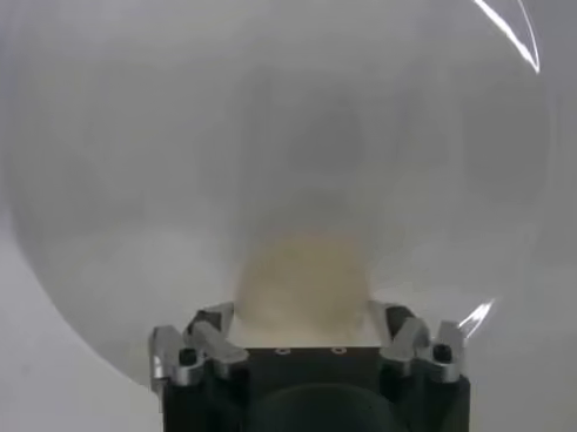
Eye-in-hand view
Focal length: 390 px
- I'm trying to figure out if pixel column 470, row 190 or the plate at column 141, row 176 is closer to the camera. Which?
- the plate at column 141, row 176
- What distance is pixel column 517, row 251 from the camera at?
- 26.8 cm
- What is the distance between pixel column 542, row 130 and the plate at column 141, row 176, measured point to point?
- 25.7 cm
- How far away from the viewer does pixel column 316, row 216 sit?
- 24.9 cm
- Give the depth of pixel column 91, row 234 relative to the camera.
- 22.2 cm
